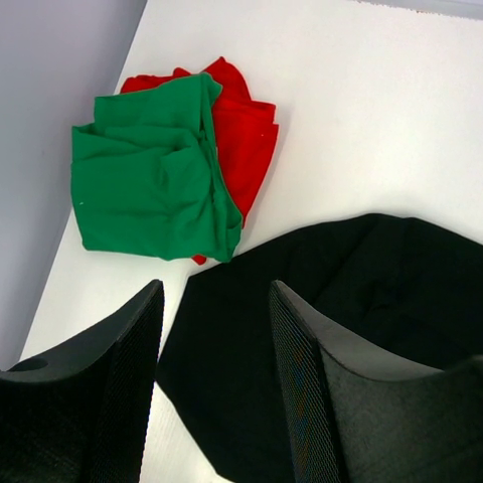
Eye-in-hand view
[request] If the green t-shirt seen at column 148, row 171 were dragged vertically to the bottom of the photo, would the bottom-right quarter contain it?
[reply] no
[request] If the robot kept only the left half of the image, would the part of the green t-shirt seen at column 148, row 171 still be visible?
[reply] yes
